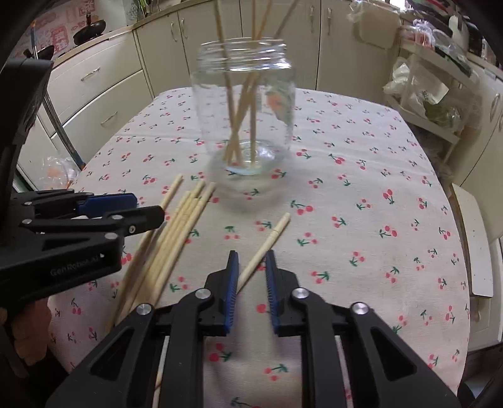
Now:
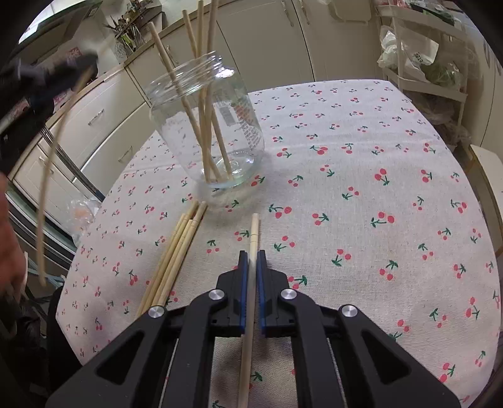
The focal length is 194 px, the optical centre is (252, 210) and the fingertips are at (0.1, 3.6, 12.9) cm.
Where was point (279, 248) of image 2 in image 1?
[302, 243]
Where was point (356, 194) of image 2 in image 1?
[368, 206]
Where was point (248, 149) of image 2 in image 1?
[267, 141]
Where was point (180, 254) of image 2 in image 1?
[183, 234]
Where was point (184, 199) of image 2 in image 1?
[193, 177]
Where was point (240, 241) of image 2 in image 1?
[262, 232]
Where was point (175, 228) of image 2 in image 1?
[178, 205]
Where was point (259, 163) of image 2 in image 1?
[279, 157]
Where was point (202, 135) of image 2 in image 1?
[238, 115]
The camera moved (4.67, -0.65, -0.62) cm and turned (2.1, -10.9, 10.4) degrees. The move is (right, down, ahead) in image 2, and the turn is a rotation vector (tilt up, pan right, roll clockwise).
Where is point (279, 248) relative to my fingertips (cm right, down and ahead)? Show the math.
Same point in image 1: (302, 243)
Lens distortion: small
With the camera's turn undone = (302, 243) rotated by (-2.1, 10.9, -10.4) degrees = (351, 239)
Parallax in x = 351 - 279 = 72 px
Pixels from centre = 351 - 252 = 99 px
Depth = (focal length * move right - pixels from centre * move ahead) / parallax = (194 * 4.67 - 99 * (-0.62)) / 72 = (905.98 - (-61.38)) / 72 = 967.36 / 72 = 13.4 cm
Right of the camera = (x - centre x) * depth / focal length = (279 - 252) * 13.4 / 194 = 1.9 cm
Down from the camera = (y - centre y) * depth / focal length = (248 - 210) * 13.4 / 194 = 2.6 cm
Offset = (right, down, depth) - fingertips = (1.9, 2.6, 13.4) - (0.1, 3.6, 12.9) = (1.8, -1.0, 0.5) cm
Between the fingers? maybe
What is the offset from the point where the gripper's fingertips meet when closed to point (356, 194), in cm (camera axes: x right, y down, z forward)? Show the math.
Same point in image 1: (368, 206)
Lens distortion: too large to triangulate
Depth by eye ≈ 13.4 cm
Right of the camera ≈ 8.0 cm
Down from the camera ≈ -1.2 cm
Offset = (right, down, depth) - fingertips = (8.0, -1.2, 13.4) - (0.1, 3.6, 12.9) = (7.9, -4.8, 0.5) cm
Between the fingers? no
